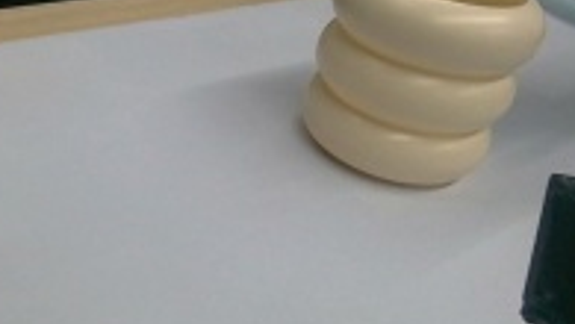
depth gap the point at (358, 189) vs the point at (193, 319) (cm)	10.2
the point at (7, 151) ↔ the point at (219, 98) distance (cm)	13.8
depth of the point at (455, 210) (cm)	35.4
